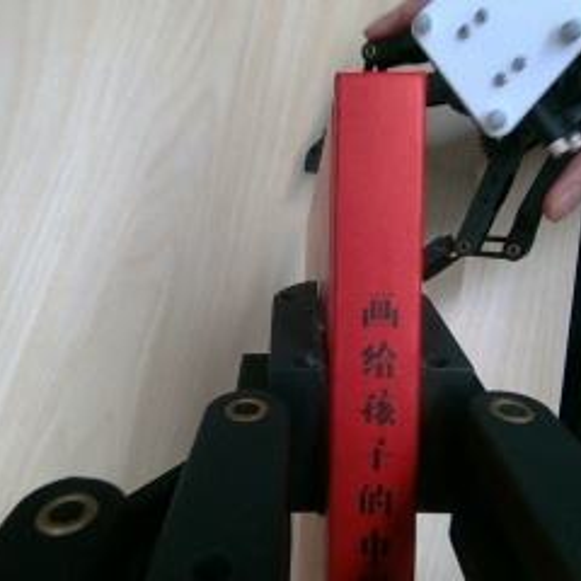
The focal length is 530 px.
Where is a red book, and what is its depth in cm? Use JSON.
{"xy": [374, 163], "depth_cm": 7.2}
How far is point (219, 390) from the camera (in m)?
0.28
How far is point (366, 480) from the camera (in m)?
0.07
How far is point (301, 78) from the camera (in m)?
0.32
